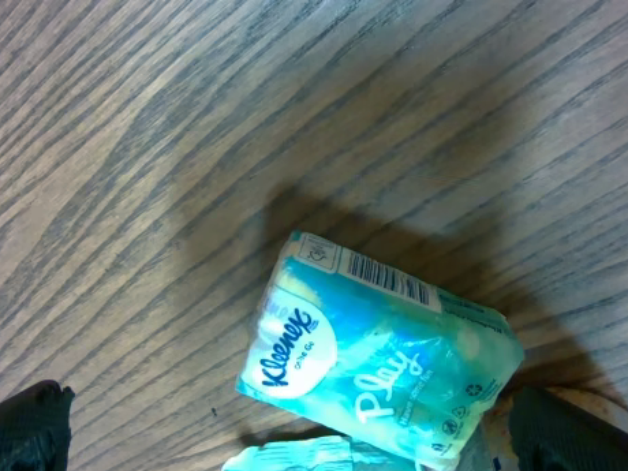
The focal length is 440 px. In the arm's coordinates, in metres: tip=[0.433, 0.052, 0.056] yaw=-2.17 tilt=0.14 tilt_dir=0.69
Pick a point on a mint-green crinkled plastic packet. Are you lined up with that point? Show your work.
Mint-green crinkled plastic packet: pixel (381, 357)
Going straight down, the gripper lands at: (316, 320)
Gap right in the image ~ 0.019 m
Gap up in the image ~ -0.010 m
Image right, in the arm's axes = (cos(yaw), sin(yaw)) = (cos(-2.17), sin(-2.17)) = (-0.564, -0.826)
Image up, in the arm's axes = (-sin(yaw), cos(yaw)) = (0.826, -0.564)
Move = gap right * image right + gap up * image up = 0.019 * (-0.564, -0.826) + (-0.010) * (0.826, -0.564) = (-0.019, -0.010) m
New position = tip + move = (0.433, 0.052) + (-0.019, -0.010) = (0.414, 0.042) m
Distance to move = sqrt((-0.019)**2 + (-0.010)**2) = 0.021 m
Lined up (within 0.02 m)? 0.021 >= 0.02, so no
